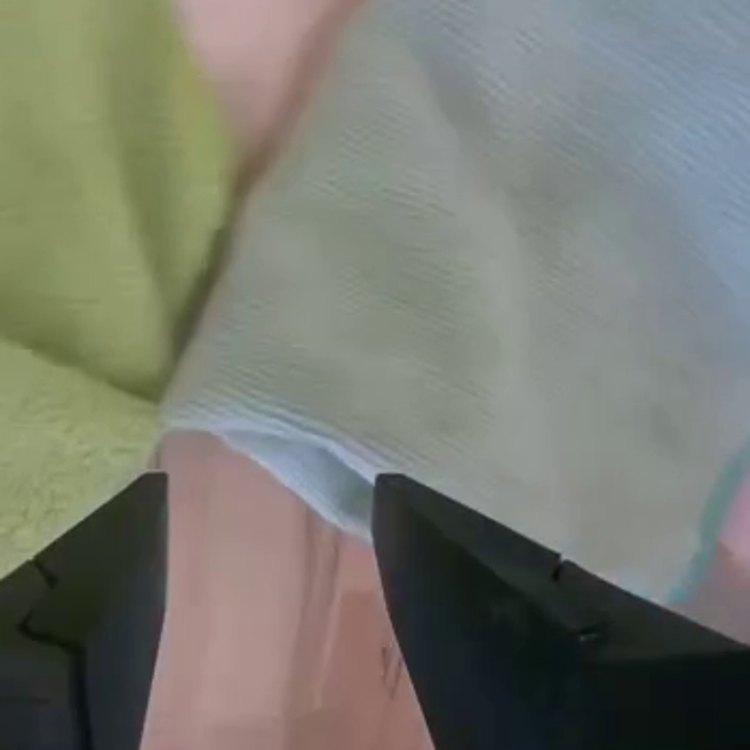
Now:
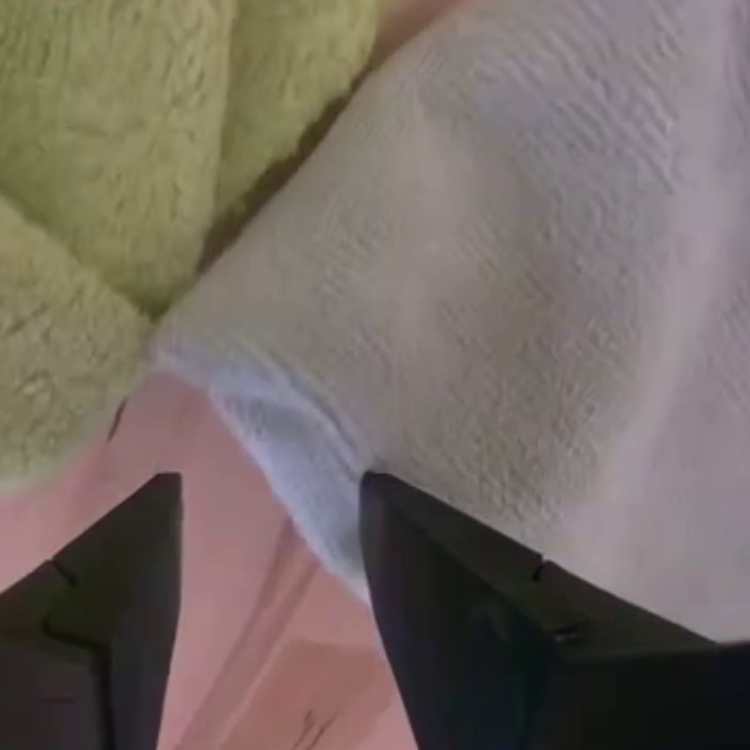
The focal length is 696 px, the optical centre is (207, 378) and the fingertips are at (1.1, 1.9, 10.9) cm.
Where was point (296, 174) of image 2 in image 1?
[216, 285]
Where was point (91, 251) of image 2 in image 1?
[99, 365]
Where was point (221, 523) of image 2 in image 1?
[255, 517]
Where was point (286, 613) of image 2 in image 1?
[331, 575]
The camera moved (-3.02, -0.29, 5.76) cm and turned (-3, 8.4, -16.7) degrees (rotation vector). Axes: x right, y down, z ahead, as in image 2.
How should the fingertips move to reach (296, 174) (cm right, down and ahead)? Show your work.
In image 1: (216, 285)
Lens distortion: small
Corrected for the turn = (216, 285) rotated by (3, -8.4, 16.7) degrees = (147, 239)
Shift in x = 147 − 296 = -149 px
Pixels from centre = 147 − 207 = -60 px
Depth = (focal length × move right − pixels from centre × move ahead) / shift = (696 × (-3.02) − (-60) × 5.76) / (-149) = (-2101.92 − (-345.6)) / (-149) = -1756.32 / (-149) = 11.8 cm
Right of the camera = (x − centre x) × depth / focal length = (296 − 207) × 11.8 / 696 = 1.5 cm
Down from the camera = (y − centre y) × depth / focal length = (174 − 378) × 11.8 / 696 = -3.5 cm
Offset = (right, down, depth) − fingertips = (1.5, -3.5, 11.8) − (1.1, 1.9, 10.9) = (0.4, -5.4, 0.9) cm
Between the fingers? no
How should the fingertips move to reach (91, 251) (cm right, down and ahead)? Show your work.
In image 1: (99, 365)
Lens distortion: small
Corrected for the turn = (99, 365) rotated by (3, -8.4, 16.7) degrees = (6, 281)
Shift in x = 6 − 91 = -85 px
Pixels from centre = 6 − 207 = -201 px
Depth = (focal length × move right − pixels from centre × move ahead) / shift = (696 × (-3.02) − (-201) × 5.76) / (-85) = (-2101.92 − (-1157.76)) / (-85) = -944.16 / (-85) = 11.1 cm
Right of the camera = (x − centre x) × depth / focal length = (91 − 207) × 11.1 / 696 = -1.8 cm
Down from the camera = (y − centre y) × depth / focal length = (251 − 378) × 11.1 / 696 = -2.0 cm
Offset = (right, down, depth) − fingertips = (-1.8, -2.0, 11.1) − (1.1, 1.9, 10.9) = (-2.9, -3.9, 0.2) cm
Between the fingers? no
